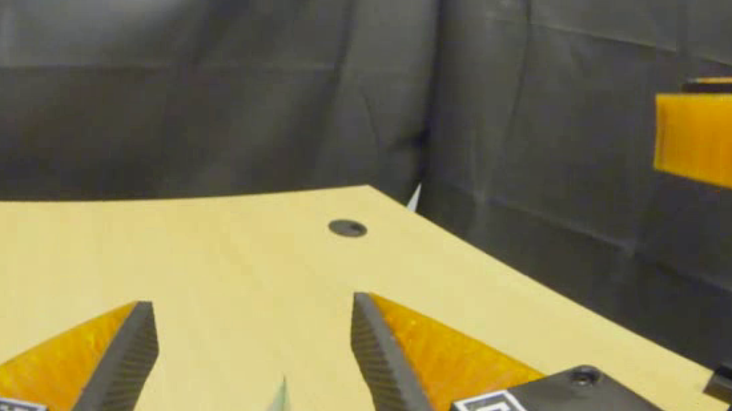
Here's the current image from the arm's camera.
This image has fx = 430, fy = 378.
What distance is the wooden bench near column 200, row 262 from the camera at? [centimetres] 48.4 cm
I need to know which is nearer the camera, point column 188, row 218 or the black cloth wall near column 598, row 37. Point column 188, row 218
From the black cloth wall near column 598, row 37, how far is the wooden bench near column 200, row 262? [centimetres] 94.1 cm
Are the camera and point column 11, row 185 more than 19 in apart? Yes
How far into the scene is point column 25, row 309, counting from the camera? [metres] 0.310 m
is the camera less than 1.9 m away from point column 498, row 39 Yes
